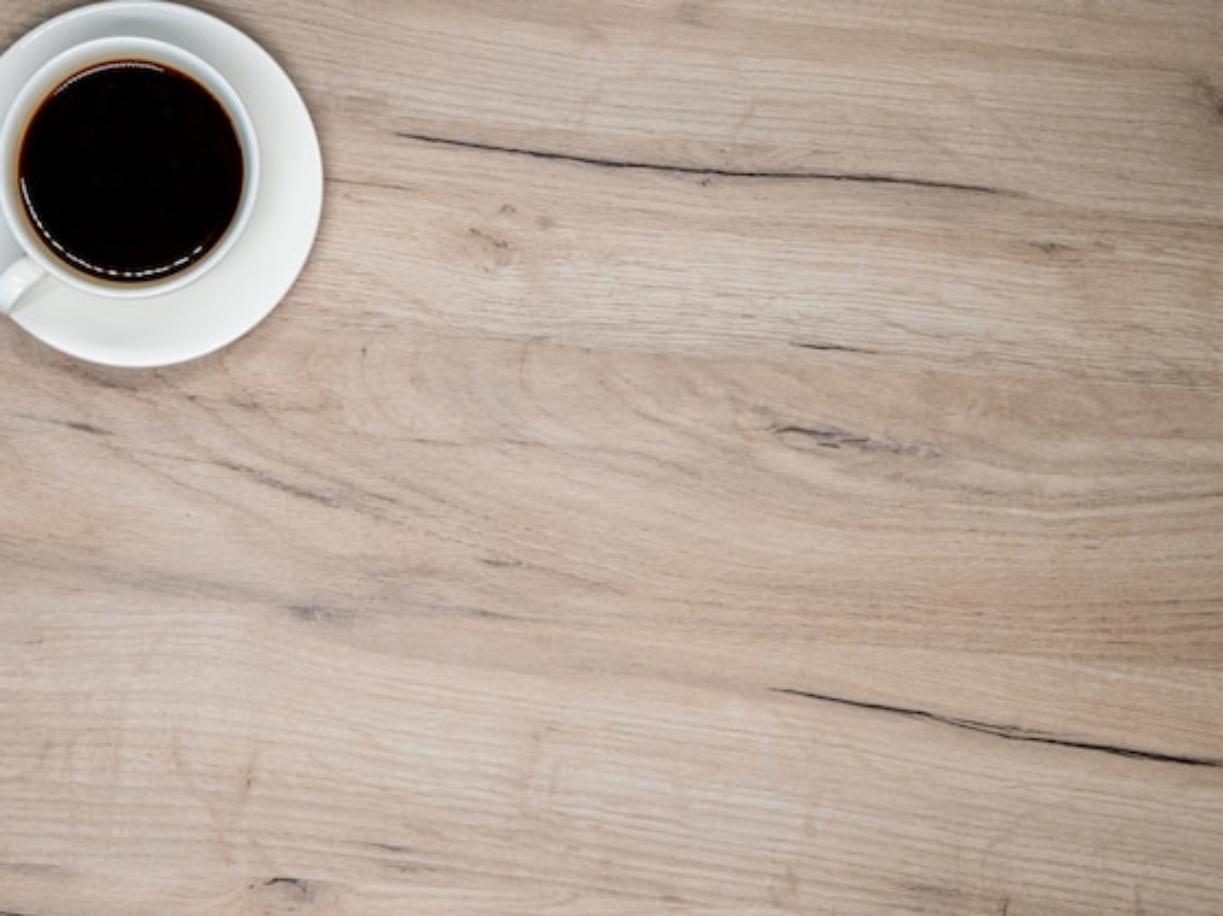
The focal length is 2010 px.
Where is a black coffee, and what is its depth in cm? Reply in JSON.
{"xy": [130, 172], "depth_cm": 68.1}
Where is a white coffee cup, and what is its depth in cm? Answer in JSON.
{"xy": [18, 211], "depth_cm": 67.8}
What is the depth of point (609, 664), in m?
0.73
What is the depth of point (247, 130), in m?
0.68
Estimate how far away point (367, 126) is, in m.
0.72
